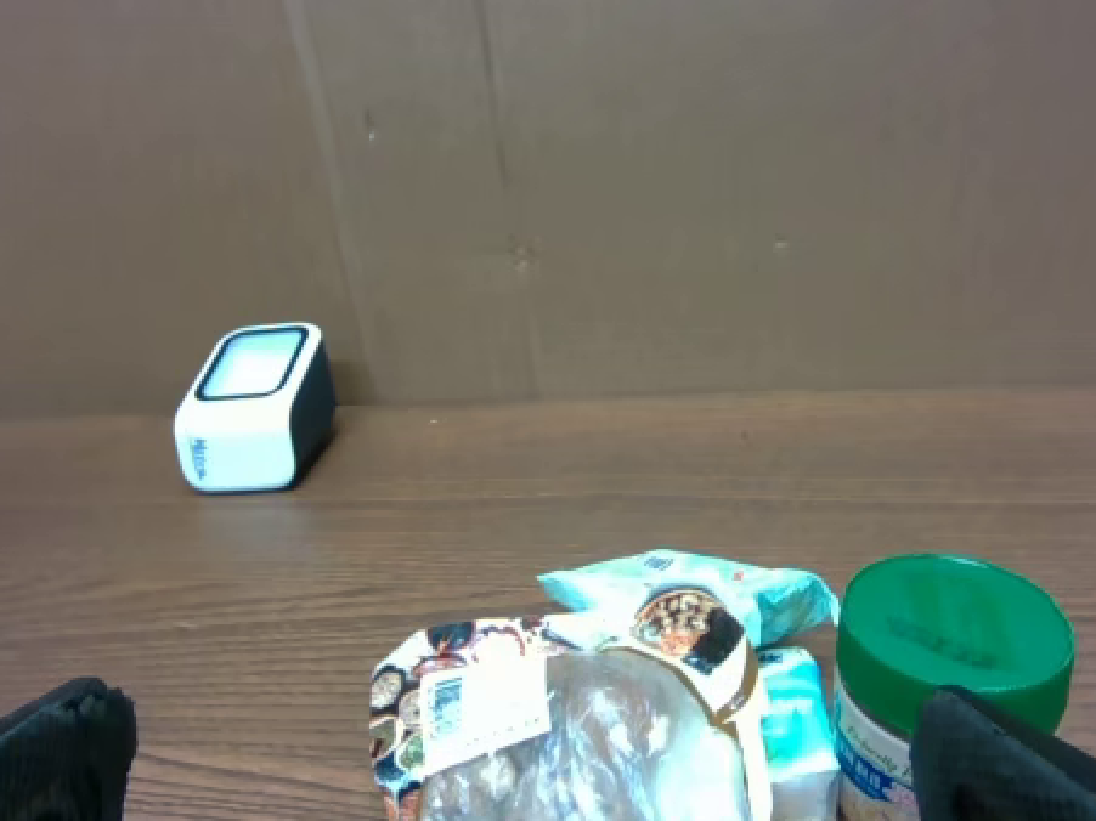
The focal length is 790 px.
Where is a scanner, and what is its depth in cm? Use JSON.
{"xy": [256, 404], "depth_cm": 55.7}
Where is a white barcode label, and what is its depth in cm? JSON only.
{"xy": [477, 708], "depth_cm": 27.7}
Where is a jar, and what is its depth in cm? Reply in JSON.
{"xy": [953, 623], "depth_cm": 24.2}
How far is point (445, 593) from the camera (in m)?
0.433
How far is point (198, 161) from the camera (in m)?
0.639
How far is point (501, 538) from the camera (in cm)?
47.5
